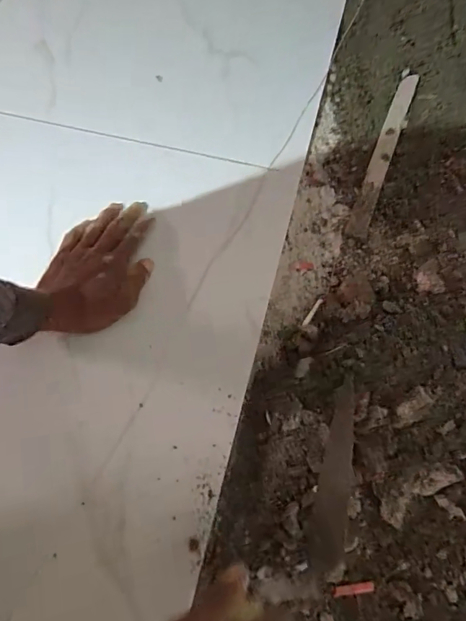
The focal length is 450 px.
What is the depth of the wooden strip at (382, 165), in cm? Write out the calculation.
Edges: (411, 74), (354, 236)
Real span ≈ 25.7 cm
Apparent span = √((411 - 354)² + (236 - 74)²) = 172 px
Depth = focal length × real span / apparent span = 450 × 25.7 / 172 = 67.2 cm
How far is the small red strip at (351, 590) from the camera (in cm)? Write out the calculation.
Edges: (332, 592), (375, 586)
Real span ≈ 4.2 cm
Apparent span = √((375 - 332)² + (592 - 586)²) = 43 px
Depth = focal length × real span / apparent span = 450 × 4.2 / 43 = 44.0 cm
